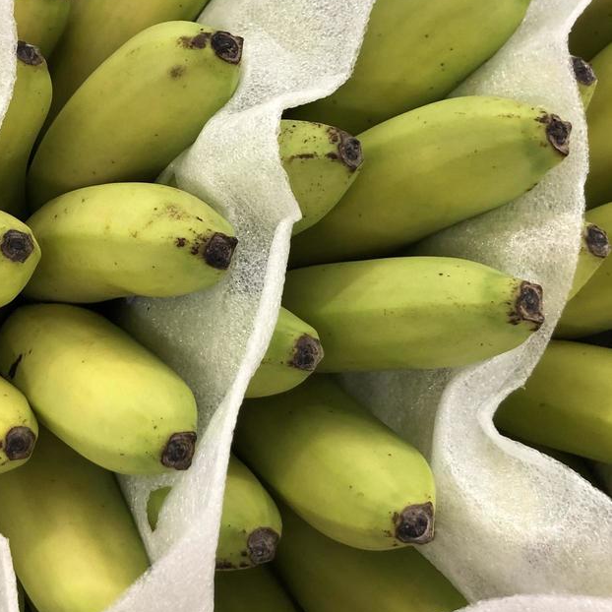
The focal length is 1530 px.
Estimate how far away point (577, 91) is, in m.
0.518
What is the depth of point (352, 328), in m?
0.498
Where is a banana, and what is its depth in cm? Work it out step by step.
Pixel: (435, 175)
Endpoints: (291, 250), (553, 114)
Size in the image = sqrt((553 - 291)^2 + (250 - 114)^2) = 295 px
Physical size: about 9.8 cm
Depth = focal length * physical size / size in the image = 1530 * 9.8 / 295 = 50.8 cm
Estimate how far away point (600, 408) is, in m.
0.534
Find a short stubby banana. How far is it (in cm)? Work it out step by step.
Pixel: (413, 311)
Endpoints: (285, 305), (543, 315)
Size in the image = sqrt((543 - 285)^2 + (315 - 305)^2) = 258 px
Physical size: about 8.3 cm
Depth = focal length * physical size / size in the image = 1530 * 8.3 / 258 = 49.2 cm
